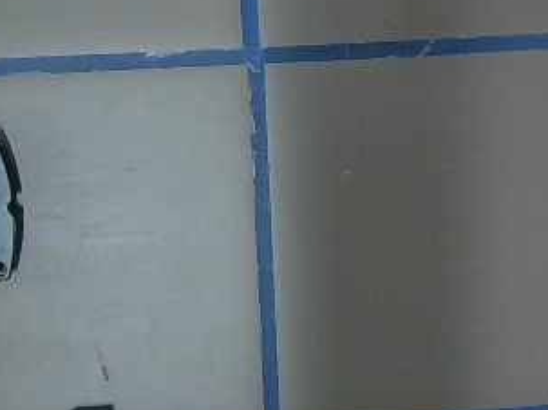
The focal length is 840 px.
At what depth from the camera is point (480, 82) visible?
0.497 metres

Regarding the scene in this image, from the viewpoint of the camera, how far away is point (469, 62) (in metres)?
0.494

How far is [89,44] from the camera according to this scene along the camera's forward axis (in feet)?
1.603

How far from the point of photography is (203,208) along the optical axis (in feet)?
1.688

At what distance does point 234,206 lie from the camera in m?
0.514

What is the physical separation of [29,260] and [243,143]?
0.488 feet

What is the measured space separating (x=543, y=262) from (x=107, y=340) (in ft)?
0.904

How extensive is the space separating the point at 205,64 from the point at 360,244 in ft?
0.480

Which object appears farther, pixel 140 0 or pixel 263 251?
pixel 263 251

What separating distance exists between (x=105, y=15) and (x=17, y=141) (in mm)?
93

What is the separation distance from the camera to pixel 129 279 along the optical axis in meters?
0.525

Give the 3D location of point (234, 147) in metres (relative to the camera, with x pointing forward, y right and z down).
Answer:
(0.505, -0.024, -0.035)

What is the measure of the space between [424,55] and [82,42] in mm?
202

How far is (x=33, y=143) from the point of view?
1.650 feet

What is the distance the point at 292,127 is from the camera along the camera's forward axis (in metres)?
0.502

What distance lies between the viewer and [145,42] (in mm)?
489

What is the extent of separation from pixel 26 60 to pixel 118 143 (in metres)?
0.072

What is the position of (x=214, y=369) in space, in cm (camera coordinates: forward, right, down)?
(54.1, -3.7, 10.2)

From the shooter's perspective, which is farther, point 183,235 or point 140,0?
point 183,235

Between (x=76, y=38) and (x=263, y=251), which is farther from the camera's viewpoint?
(x=263, y=251)

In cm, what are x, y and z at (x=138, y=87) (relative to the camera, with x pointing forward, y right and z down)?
(49.5, -8.0, -7.0)
